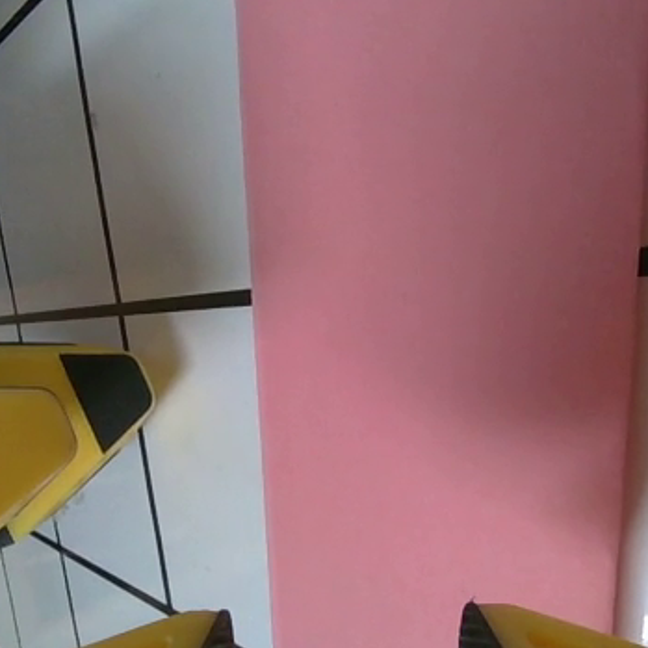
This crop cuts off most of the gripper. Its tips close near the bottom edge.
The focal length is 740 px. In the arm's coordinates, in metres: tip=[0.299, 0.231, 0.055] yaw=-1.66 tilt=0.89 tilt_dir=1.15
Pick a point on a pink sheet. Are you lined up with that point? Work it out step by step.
Pink sheet: pixel (446, 73)
Going straight down, the gripper lands at: (549, 543)
Offset right in the image ≈ -0.021 m
Offset up in the image ≈ 0.075 m
Image right, in the arm's axes = (cos(yaw), sin(yaw)) = (cos(-1.66), sin(-1.66)) = (-0.089, -0.996)
Image up, in the arm's axes = (-sin(yaw), cos(yaw)) = (0.996, -0.089)
Move = offset right * image right + offset up * image up = -0.021 * (-0.089, -0.996) + 0.075 * (0.996, -0.089) = (0.077, 0.014) m
Target = tip + move = (0.299, 0.231) + (0.077, 0.014) = (0.376, 0.245) m
Length of the move = sqrt(0.077^2 + 0.014^2) = 0.078 m
Lined up (within 0.02 m)? 0.078 >= 0.02, so no
